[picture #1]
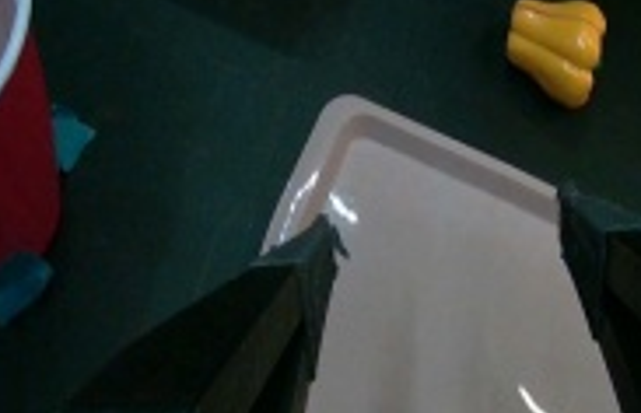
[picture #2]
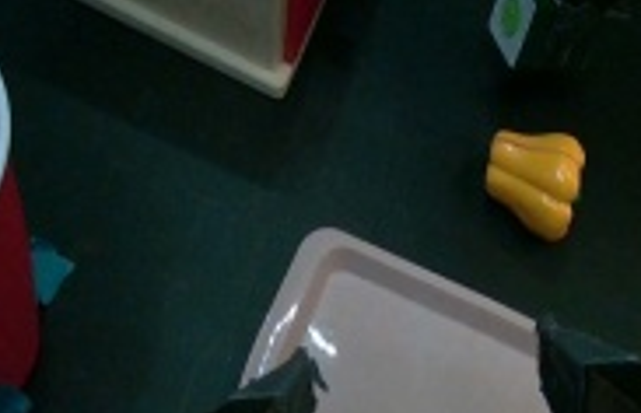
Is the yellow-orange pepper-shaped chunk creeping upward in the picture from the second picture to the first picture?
yes
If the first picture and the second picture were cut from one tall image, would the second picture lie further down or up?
up
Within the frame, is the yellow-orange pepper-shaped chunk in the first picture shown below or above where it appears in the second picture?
above
